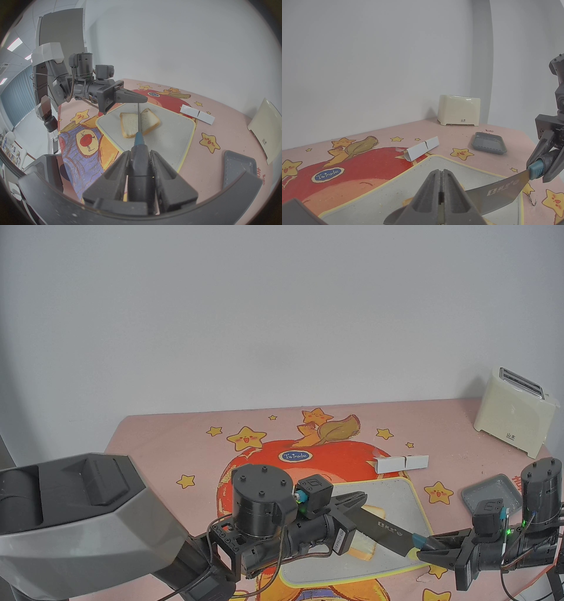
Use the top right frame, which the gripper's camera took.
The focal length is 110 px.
Operator: For the log: distance between point (502, 87) and the cream toaster @ (458, 109), in millimeters? No need to be exact.
Robot: 957 mm.
Operator: For the log: distance between point (410, 111) and point (444, 57), in millimeters? No need to be exact.
Robot: 497 mm.
Operator: For the log: distance between point (495, 132) and point (440, 73), in millimeters? No need to be exact.
Robot: 534 mm.
Operator: For the log: distance between point (443, 101) and point (363, 196), in millimeters? No need to be exact.
Robot: 496 mm.
Operator: Let me know the depth of the cream toaster @ (458, 109). I need it in millimeters. No need to be exact.
Robot: 526 mm.
Operator: How far away does point (444, 57) sit from the point where this was shot, in millimeters? No need to be exact.
Robot: 739 mm.
